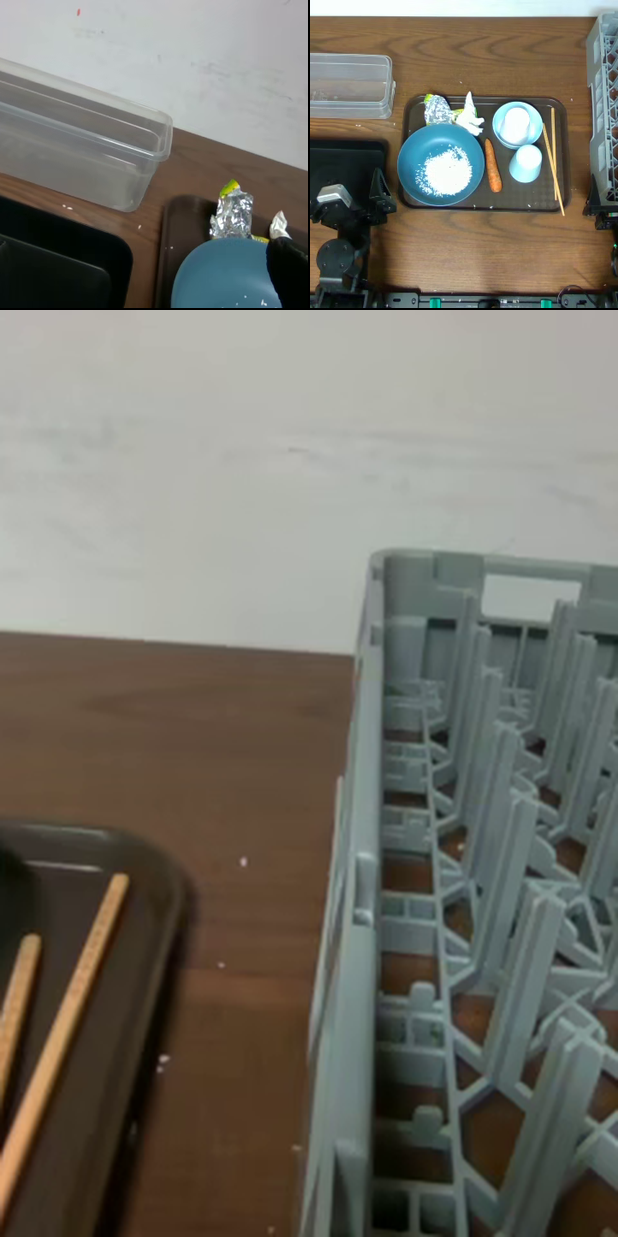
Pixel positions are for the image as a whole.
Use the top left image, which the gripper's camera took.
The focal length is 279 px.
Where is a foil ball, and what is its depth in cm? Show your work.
Pixel: (232, 214)
Opposite edges: (216, 209), (252, 209)
Size in pixels = 252 - 216 = 36 px
Real size ~ 4.5 cm
Depth = focal length * real size / size in pixels = 279 * 4.5 / 36 = 34.9 cm
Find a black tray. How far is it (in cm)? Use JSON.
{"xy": [55, 275], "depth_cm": 25.6}
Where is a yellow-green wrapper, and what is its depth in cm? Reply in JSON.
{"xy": [229, 186], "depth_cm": 35.6}
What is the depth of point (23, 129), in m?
0.30
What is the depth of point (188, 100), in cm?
59.6
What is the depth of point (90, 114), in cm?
40.9
